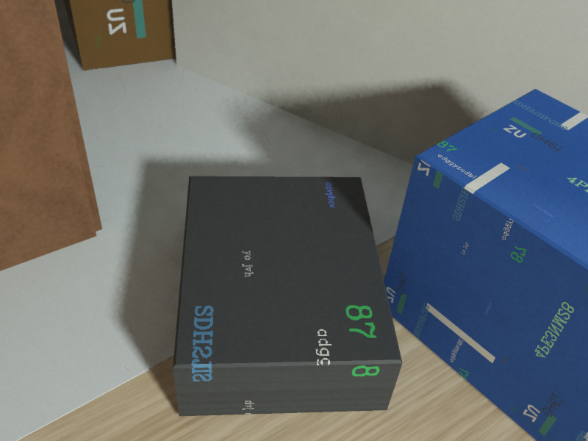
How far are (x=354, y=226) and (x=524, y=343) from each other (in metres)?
0.07

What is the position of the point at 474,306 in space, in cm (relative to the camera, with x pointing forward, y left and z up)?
(20.1, -5.9, -2.8)

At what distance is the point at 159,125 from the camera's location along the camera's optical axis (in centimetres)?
32.1

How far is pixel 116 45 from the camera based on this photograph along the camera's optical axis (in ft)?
1.15

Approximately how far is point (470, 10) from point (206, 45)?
15.1 cm

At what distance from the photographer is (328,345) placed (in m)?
0.19

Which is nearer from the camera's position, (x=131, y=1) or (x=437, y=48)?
(x=437, y=48)

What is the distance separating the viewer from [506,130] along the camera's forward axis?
0.672 ft

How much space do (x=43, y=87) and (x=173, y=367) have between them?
10.3 centimetres

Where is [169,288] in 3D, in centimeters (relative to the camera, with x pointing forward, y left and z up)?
(24.3, 4.9, -2.7)

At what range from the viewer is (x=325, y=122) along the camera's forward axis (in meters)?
0.33

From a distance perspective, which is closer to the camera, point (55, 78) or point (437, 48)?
point (55, 78)

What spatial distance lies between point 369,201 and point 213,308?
11.4cm

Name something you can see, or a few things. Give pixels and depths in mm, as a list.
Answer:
- box (281, 300): 204 mm

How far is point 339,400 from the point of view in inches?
8.01

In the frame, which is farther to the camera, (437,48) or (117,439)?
(437,48)

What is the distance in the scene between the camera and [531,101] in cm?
21.9

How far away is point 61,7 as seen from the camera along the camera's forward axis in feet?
1.34
